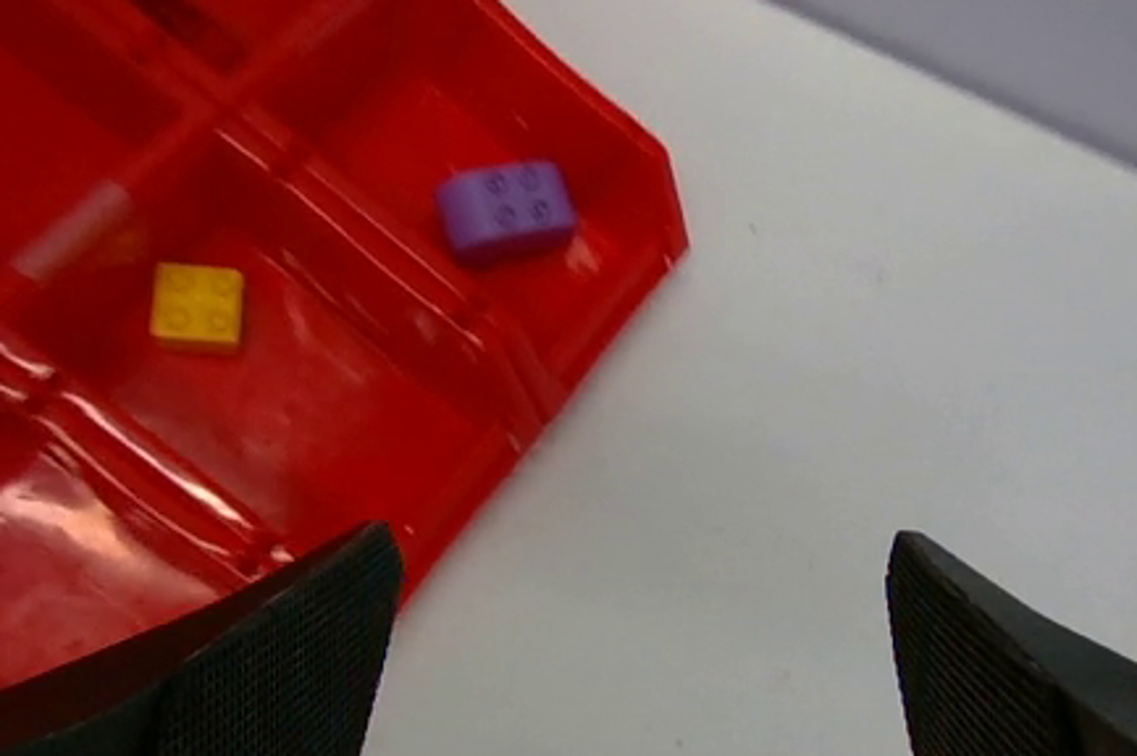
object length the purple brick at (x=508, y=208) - 5.8 cm
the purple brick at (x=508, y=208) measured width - 4.1 cm
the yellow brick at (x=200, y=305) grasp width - 3.5 cm
